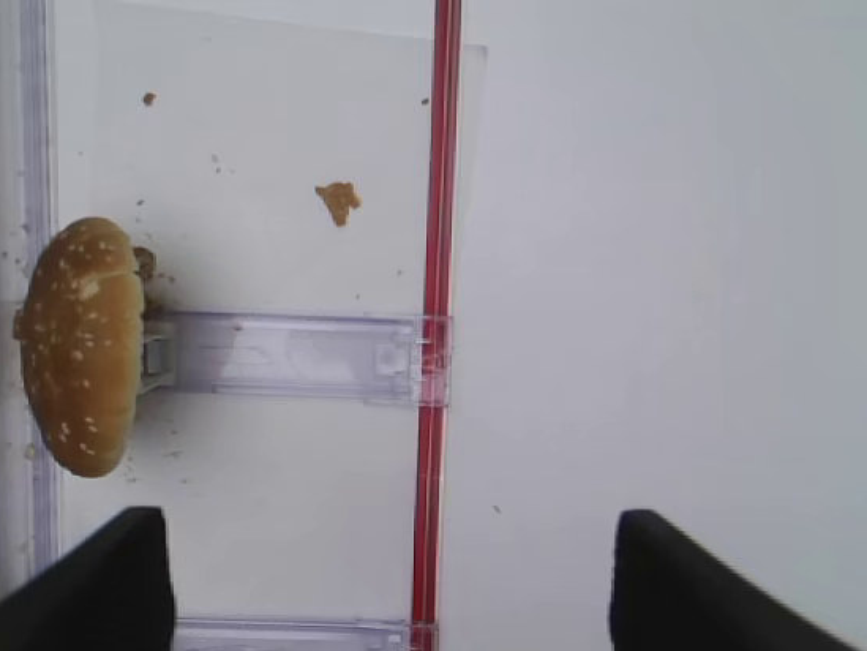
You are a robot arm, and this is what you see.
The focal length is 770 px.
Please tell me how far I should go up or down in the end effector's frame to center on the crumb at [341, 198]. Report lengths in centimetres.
2 cm up

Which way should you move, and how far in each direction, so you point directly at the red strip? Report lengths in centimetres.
1 cm right, then 14 cm down

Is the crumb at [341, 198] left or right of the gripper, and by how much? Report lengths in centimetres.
2 cm left

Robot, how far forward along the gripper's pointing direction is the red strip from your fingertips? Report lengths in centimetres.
18 cm

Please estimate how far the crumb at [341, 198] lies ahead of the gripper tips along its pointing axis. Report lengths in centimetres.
22 cm

